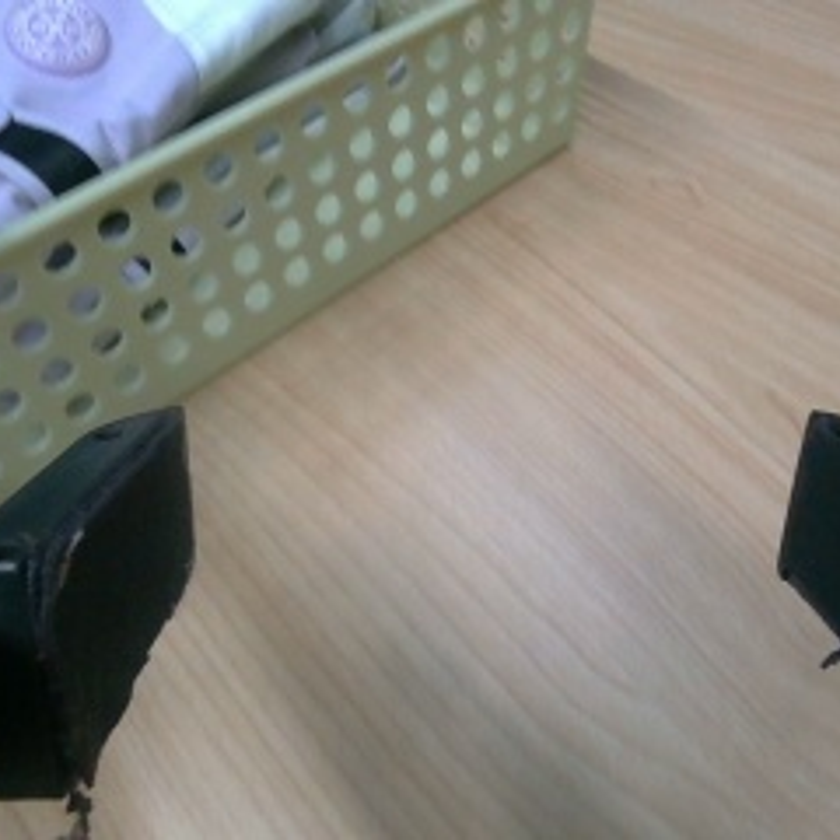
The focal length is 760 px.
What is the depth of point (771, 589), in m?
0.190
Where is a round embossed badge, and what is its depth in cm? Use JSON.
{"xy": [54, 43], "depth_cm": 24.0}
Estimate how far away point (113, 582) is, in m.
0.074
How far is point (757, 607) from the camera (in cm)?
18.8
